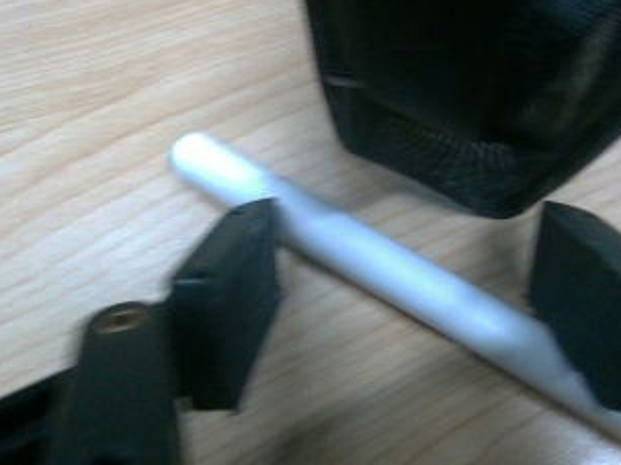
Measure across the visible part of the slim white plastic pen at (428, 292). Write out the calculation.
Real size ≈ 1.3 cm
Opposite edges: (415, 317), (442, 269)
Apparent size = sqrt((442 - 415)^2 + (317 - 269)^2) = 55 px
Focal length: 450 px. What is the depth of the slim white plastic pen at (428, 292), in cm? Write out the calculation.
Depth = focal length * real size / apparent size = 450 * 1.3 / 55 = 10.6 cm
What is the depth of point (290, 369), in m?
0.099
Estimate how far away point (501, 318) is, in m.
0.092
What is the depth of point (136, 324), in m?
0.062
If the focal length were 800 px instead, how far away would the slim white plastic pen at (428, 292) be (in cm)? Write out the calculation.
Depth = focal length * real size / apparent size = 800 * 1.3 / 55 = 18.9 cm
